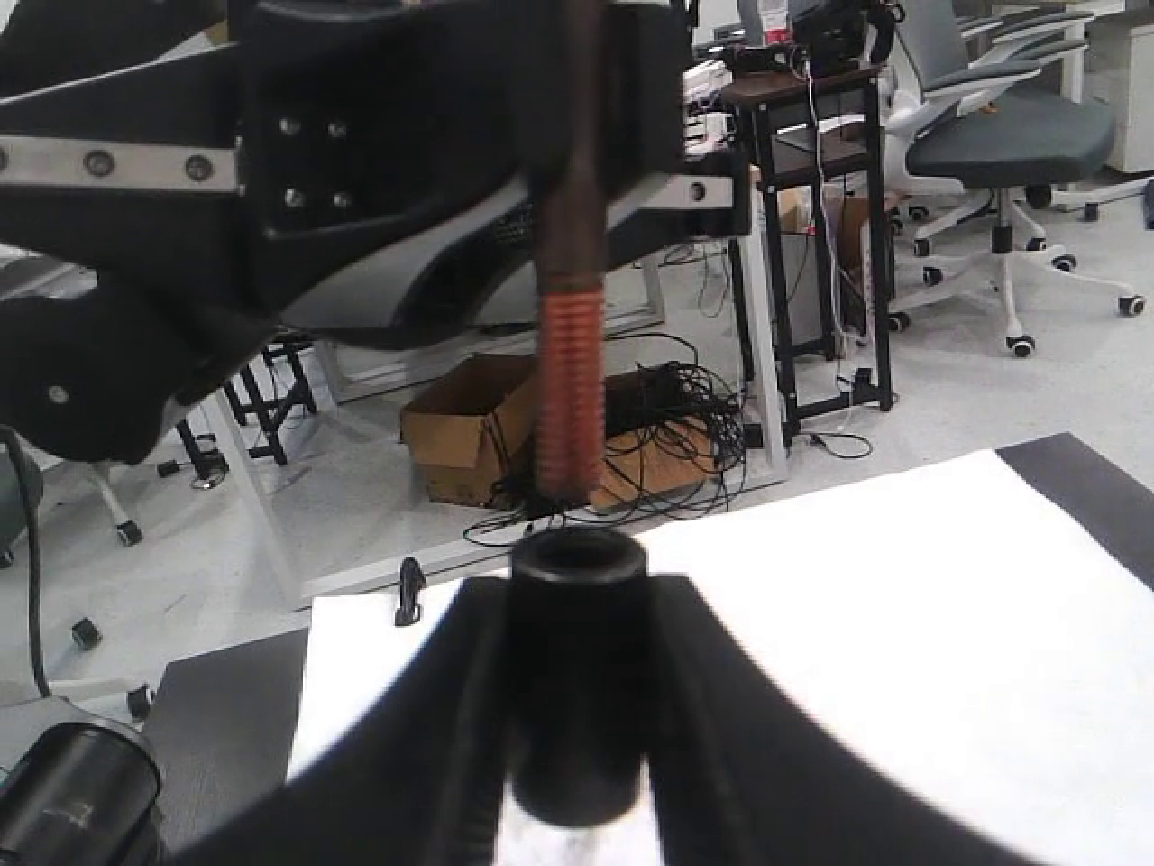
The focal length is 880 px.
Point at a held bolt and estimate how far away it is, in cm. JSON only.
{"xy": [574, 359], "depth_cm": 10.8}
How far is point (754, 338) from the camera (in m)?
2.036
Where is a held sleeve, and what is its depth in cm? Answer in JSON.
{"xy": [579, 720], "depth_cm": 10.6}
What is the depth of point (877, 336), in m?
2.301
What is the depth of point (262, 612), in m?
2.060
